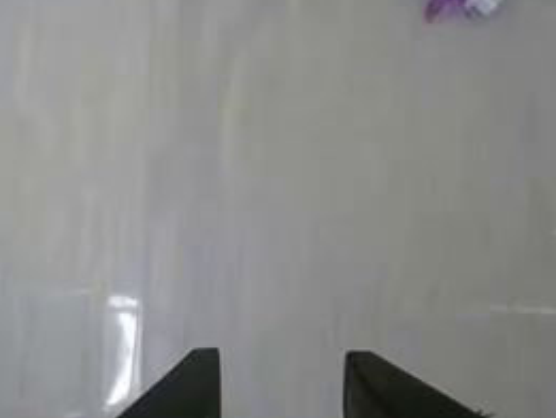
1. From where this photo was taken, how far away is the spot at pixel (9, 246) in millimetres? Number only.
258
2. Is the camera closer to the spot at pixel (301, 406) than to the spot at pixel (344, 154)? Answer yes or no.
Yes.
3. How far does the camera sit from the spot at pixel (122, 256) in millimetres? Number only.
273
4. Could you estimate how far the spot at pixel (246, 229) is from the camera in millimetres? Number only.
297
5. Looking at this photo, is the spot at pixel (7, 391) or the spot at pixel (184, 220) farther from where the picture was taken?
spot at pixel (184, 220)
